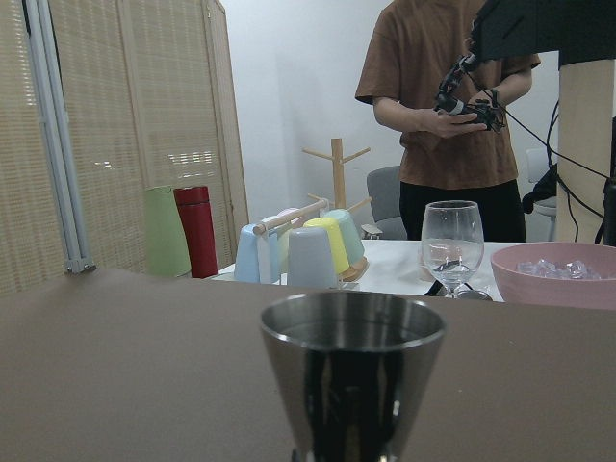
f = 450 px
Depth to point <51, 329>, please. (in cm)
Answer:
approximately 50.9 cm
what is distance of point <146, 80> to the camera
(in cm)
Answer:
approximately 155.8 cm
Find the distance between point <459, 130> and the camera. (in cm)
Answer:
approximately 126.4 cm
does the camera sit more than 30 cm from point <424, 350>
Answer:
no
